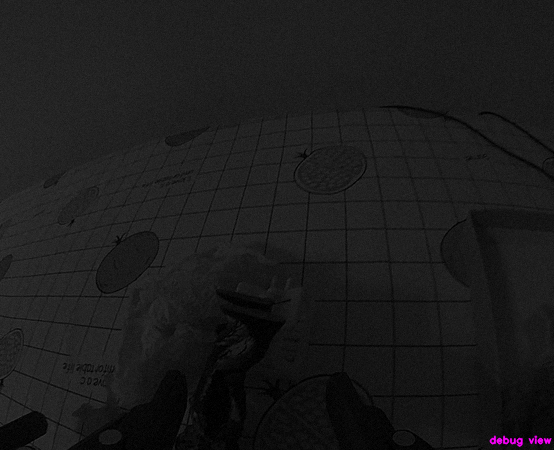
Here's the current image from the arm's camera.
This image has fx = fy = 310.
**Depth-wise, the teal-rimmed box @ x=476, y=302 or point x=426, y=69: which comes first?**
The teal-rimmed box @ x=476, y=302, by the look of it.

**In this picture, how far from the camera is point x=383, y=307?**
Point x=383, y=307 sits about 18 centimeters away.

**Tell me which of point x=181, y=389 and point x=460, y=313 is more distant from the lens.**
Looks like point x=460, y=313.

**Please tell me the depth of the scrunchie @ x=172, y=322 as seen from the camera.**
Looks like 17 centimeters.

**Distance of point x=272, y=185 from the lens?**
28 centimeters, roughly.

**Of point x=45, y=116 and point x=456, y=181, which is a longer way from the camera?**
I'd go with point x=45, y=116.

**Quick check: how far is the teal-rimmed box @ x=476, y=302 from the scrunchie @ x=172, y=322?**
Just about 18 centimeters.

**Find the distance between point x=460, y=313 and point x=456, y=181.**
Estimated: 13 centimeters.

